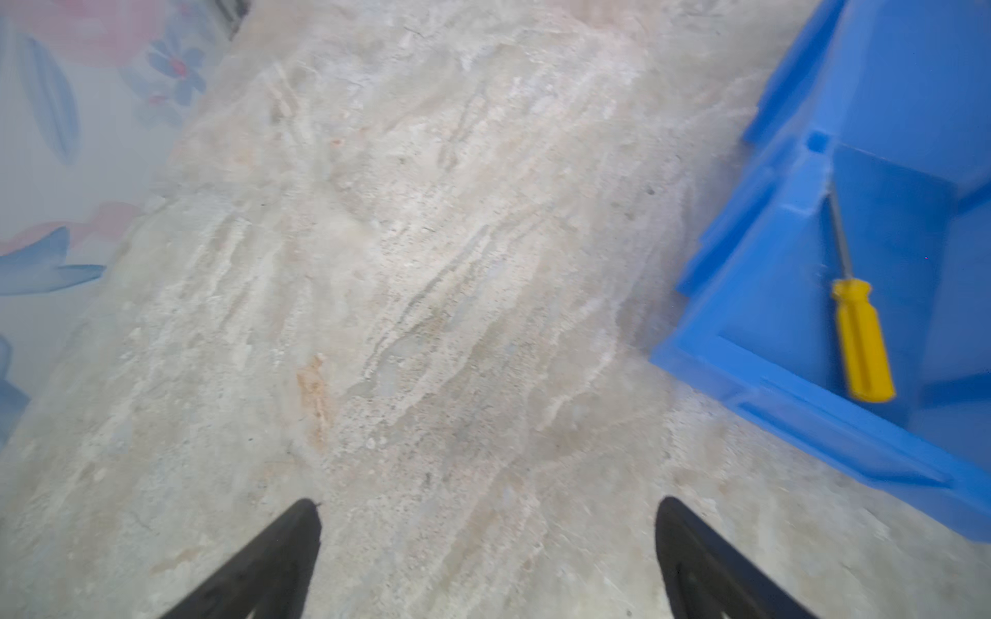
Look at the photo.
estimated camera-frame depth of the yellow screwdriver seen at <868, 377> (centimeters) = 19
